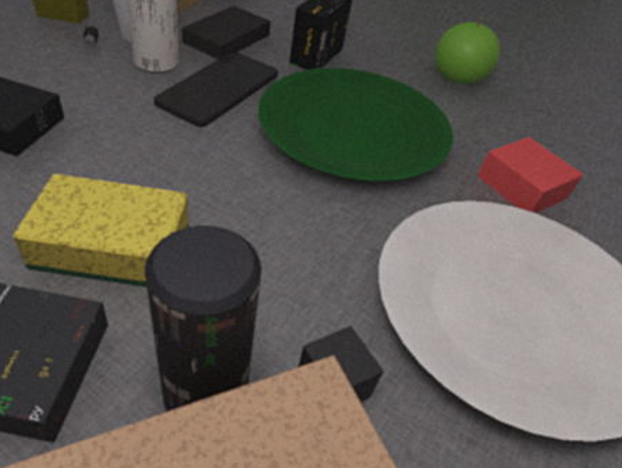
Prompt: Length of the straight line joining the sponge seen at 98,229 and the can seen at 152,0?
A) 0.292 meters
B) 0.493 meters
Response: A) 0.292 meters

Prompt: Range to the box seen at 320,28?
A) 1.125 meters
B) 0.310 meters
C) 0.590 meters
D) 0.163 meters
Response: C) 0.590 meters

Prompt: Please tell me the depth of the can seen at 152,0 as seen from the camera.
A) 0.519 meters
B) 0.309 meters
Response: A) 0.519 meters

Prompt: Need the closer of the point at 59,20 and the sponge seen at 98,229 to the camera.
A) the point at 59,20
B) the sponge seen at 98,229
Response: B) the sponge seen at 98,229

Prompt: What's farther from the viewpoint: the point at 462,245 or the point at 185,20?
A) the point at 462,245
B) the point at 185,20
Response: B) the point at 185,20

Prompt: How far off is the point at 41,447 from whoever took this picture?
A) 0.282 meters
B) 0.770 meters
C) 1.273 meters
D) 0.466 meters
Response: A) 0.282 meters

Prompt: How far is the point at 189,348 from where the picture was taken?
A) 0.117 meters
B) 0.229 meters
Response: B) 0.229 meters

Prompt: The point at 462,245 and the box seen at 320,28: distance?
A) 0.212 meters
B) 0.310 meters
Response: B) 0.310 meters

